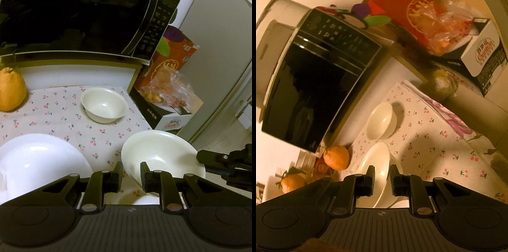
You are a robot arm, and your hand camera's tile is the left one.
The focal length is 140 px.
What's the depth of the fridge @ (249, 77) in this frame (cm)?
The z-distance from the camera to the fridge @ (249, 77) is 39.8 centimeters.
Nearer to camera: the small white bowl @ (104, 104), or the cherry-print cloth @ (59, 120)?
The small white bowl @ (104, 104) and the cherry-print cloth @ (59, 120) differ in depth, and the closer of them is the cherry-print cloth.
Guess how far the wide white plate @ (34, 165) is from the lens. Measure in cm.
In this image, the depth of the wide white plate @ (34, 165) is roughly 17.3 centimeters.
